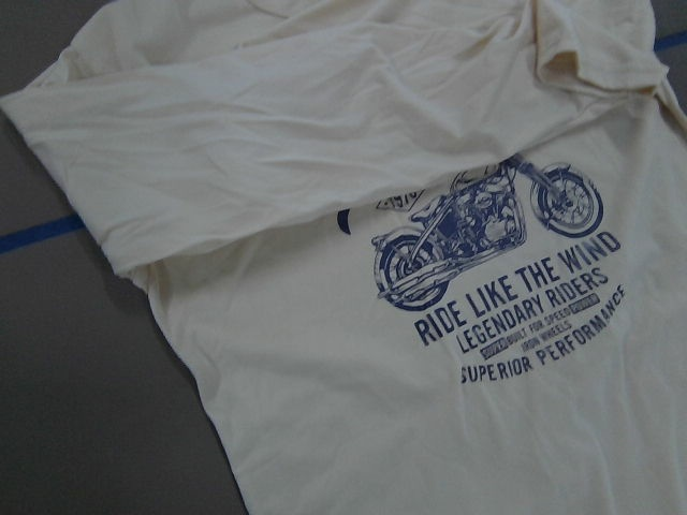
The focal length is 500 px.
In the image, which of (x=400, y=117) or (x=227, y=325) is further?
(x=400, y=117)

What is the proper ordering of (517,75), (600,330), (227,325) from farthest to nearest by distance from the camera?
(517,75) → (600,330) → (227,325)

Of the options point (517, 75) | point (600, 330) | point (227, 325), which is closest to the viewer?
point (227, 325)

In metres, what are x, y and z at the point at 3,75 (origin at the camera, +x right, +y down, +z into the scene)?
(-0.215, -0.117, 0.313)

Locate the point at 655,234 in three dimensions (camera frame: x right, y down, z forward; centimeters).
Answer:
(21.6, -1.8, 34.6)

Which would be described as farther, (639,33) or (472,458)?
(639,33)

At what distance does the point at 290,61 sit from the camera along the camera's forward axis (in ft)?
1.117

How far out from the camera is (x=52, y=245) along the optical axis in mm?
295

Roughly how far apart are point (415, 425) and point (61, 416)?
0.201 m

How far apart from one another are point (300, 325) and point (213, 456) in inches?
3.47

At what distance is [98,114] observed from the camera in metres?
0.311

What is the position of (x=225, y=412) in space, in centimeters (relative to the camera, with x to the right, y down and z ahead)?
(-6.8, 8.8, 28.9)

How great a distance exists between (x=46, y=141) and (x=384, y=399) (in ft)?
0.855

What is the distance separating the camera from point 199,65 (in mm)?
330

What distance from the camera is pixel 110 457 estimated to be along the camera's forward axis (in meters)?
0.276

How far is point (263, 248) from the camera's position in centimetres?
31.0

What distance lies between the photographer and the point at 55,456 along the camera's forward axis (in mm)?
273

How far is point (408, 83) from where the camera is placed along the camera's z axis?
349 mm

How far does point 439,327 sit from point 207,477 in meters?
0.161

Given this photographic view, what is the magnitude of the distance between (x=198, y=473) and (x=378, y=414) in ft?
0.352

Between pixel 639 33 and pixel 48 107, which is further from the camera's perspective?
pixel 639 33

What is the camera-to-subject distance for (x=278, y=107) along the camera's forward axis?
0.333 meters

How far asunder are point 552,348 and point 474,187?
11.5 cm
